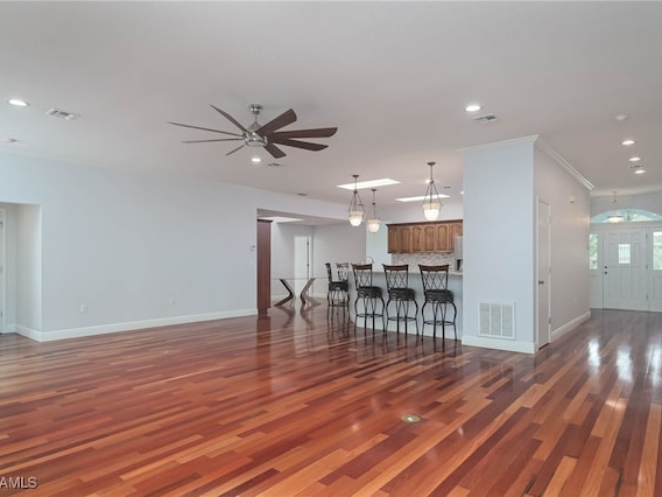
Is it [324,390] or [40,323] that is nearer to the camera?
[324,390]

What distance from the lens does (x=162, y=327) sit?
281 inches

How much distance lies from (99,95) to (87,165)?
3153mm

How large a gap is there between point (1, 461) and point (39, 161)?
486cm

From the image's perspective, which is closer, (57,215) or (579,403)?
(579,403)

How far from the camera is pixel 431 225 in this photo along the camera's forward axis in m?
11.0

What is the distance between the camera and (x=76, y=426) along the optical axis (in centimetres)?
298

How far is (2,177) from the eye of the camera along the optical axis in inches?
226

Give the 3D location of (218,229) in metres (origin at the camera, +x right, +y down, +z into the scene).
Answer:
(-2.17, -0.37, 8.18)

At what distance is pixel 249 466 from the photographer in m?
2.40

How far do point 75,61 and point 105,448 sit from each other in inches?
106

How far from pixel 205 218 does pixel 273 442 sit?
5.92m

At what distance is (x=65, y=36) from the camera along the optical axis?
2.76 meters

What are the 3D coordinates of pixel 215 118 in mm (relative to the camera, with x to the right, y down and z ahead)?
(-1185, -1329, 4329)

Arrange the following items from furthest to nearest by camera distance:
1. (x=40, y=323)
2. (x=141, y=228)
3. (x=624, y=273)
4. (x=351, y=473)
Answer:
(x=624, y=273) → (x=141, y=228) → (x=40, y=323) → (x=351, y=473)

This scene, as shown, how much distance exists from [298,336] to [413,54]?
444cm

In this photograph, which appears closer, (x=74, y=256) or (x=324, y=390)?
(x=324, y=390)

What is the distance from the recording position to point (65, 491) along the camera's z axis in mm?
2145

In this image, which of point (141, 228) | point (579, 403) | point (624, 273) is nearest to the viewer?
point (579, 403)

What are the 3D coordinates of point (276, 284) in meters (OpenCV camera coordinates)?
(-1.64, 1.08, 12.80)

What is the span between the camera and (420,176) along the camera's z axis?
24.5 feet

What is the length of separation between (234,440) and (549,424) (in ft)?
7.13

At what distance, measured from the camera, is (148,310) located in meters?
7.16
